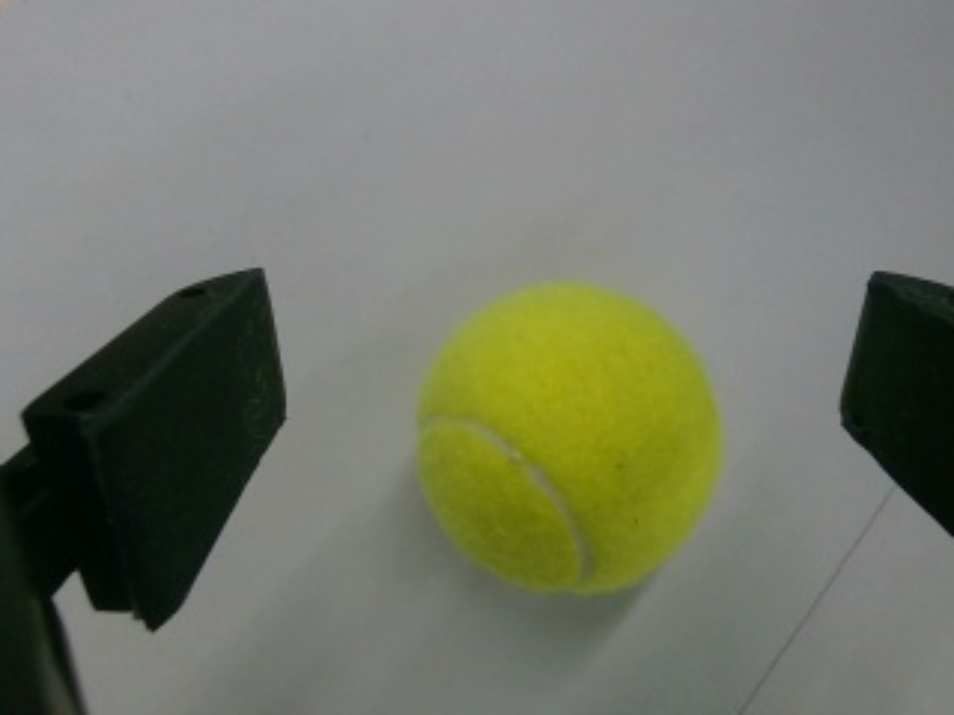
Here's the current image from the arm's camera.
For the ball seen at column 570, row 436, the width is 61 millimetres.
The picture puts the ball seen at column 570, row 436 at a depth of 114 millimetres.
